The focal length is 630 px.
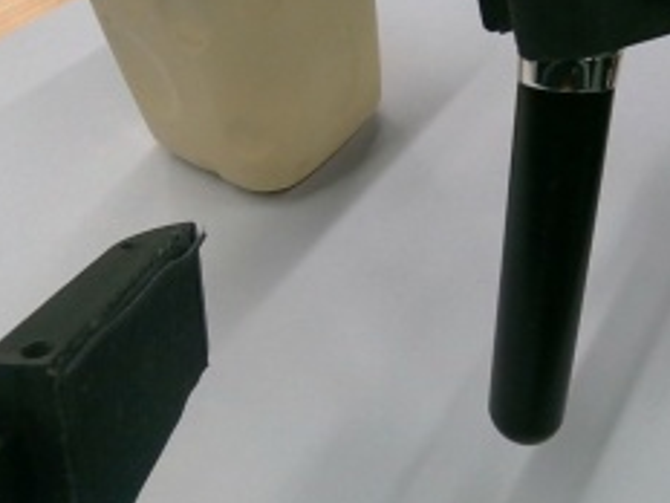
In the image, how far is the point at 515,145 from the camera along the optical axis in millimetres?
104

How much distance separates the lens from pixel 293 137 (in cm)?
22.8

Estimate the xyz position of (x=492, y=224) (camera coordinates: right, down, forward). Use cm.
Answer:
(5.9, -1.0, 22.9)

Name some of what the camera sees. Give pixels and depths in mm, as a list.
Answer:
- handle (547,261): 109 mm

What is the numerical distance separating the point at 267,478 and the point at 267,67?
12.4 centimetres

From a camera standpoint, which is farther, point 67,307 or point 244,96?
point 244,96

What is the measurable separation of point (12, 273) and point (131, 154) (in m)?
0.069

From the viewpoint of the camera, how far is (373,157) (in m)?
0.260

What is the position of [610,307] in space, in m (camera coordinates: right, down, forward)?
(0.091, 0.019, 0.201)

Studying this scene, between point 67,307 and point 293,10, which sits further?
point 293,10

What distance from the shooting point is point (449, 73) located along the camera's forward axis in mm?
291

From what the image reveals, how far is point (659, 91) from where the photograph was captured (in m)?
0.265

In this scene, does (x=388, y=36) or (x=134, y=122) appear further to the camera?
(x=388, y=36)

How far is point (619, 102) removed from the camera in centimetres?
26.4

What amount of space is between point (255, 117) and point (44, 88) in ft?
0.528

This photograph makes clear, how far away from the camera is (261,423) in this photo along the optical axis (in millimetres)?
192

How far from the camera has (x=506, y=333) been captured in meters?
0.121

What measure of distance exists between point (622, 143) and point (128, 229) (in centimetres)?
20.2
